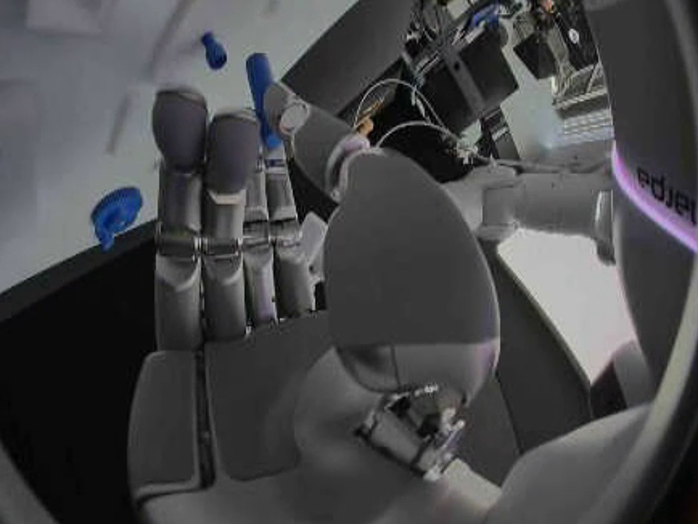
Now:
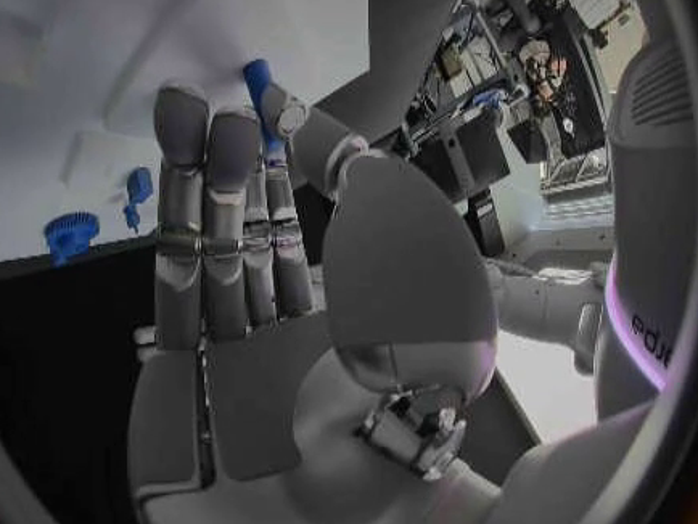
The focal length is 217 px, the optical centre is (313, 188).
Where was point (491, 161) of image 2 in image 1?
[499, 79]
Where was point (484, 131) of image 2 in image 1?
[488, 50]
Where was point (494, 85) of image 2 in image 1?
[491, 1]
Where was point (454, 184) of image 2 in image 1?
[464, 106]
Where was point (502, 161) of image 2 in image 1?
[510, 78]
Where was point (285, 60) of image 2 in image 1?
[293, 0]
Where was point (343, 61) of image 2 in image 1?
out of view
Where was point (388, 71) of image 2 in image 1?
out of view
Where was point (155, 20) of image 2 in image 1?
out of view
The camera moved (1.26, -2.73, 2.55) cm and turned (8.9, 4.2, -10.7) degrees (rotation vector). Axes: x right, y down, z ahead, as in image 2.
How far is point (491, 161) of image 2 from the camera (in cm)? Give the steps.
In image 1: (499, 79)
Lens distortion: too large to triangulate
Depth ≈ 91.3 cm
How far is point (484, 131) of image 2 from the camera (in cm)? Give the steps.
In image 1: (488, 50)
Lens distortion: too large to triangulate
Depth ≈ 92.4 cm
